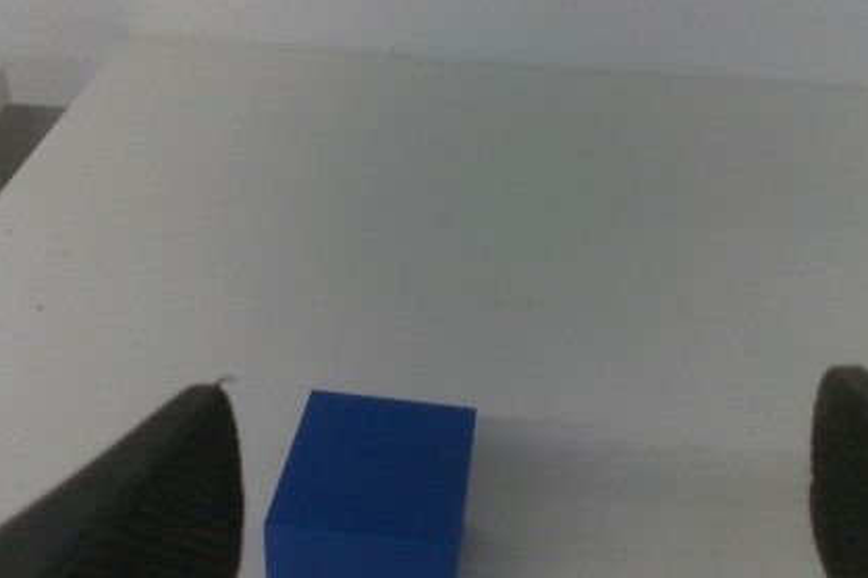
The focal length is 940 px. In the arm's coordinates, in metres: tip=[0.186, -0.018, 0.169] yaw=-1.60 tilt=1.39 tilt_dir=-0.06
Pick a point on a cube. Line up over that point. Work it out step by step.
Cube: pixel (372, 483)
Spot straight below the gripper: below the image
Gap right in the image ~ -0.025 m
Gap up in the image ~ 0.093 m
Image right, in the arm's axes = (cos(yaw), sin(yaw)) = (cos(-1.60), sin(-1.60)) = (-0.029, -1.000)
Image up, in the arm's axes = (-sin(yaw), cos(yaw)) = (1.000, -0.029)
Move = gap right * image right + gap up * image up = -0.025 * (-0.029, -1.000) + 0.093 * (1.000, -0.029) = (0.094, 0.022) m
Goal = tip + move = (0.186, -0.018) + (0.094, 0.022) = (0.280, 0.004) m
Length of the move = sqrt(0.094**2 + 0.022**2) = 0.097 m
Lined up before the move (within 0.02 m)? 0.097 >= 0.02, so no
